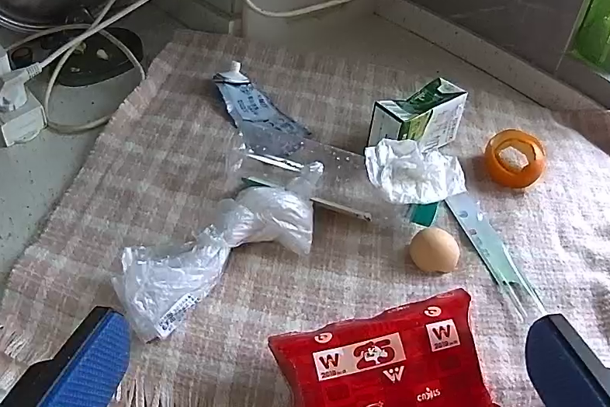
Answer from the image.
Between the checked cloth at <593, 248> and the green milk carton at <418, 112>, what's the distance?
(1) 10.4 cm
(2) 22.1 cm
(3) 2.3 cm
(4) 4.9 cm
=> 2
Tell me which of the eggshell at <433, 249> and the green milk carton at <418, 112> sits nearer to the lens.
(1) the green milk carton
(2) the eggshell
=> 2
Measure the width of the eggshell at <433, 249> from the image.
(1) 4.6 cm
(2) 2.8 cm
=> 1
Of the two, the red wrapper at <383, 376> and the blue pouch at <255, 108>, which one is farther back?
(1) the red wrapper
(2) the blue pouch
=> 2
